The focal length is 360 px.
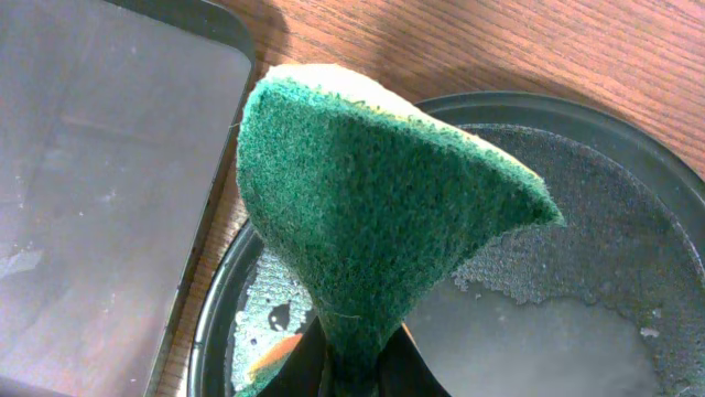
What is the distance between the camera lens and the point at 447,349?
230 mm

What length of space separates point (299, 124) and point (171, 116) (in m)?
0.176

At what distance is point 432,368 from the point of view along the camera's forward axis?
230 millimetres

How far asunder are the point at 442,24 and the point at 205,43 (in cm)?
14.4

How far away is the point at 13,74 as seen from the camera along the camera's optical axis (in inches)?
8.07

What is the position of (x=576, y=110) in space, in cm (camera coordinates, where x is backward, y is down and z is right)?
(-21.6, -5.4, 13.5)

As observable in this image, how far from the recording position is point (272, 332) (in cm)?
22.0

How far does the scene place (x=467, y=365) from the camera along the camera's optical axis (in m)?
0.232

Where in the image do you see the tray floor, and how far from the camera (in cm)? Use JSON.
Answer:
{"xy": [617, 231], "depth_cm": 23.3}

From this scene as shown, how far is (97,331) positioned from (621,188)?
0.342 m

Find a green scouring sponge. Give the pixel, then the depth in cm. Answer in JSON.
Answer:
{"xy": [375, 199], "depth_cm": 6.9}

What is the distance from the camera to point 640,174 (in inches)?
8.93

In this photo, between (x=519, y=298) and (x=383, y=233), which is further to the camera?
(x=519, y=298)

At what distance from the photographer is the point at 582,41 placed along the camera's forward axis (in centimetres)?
22.8

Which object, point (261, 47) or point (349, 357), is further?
point (261, 47)

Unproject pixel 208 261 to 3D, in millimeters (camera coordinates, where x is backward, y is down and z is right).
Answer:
(-218, 38, -89)

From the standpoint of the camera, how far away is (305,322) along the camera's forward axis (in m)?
0.222
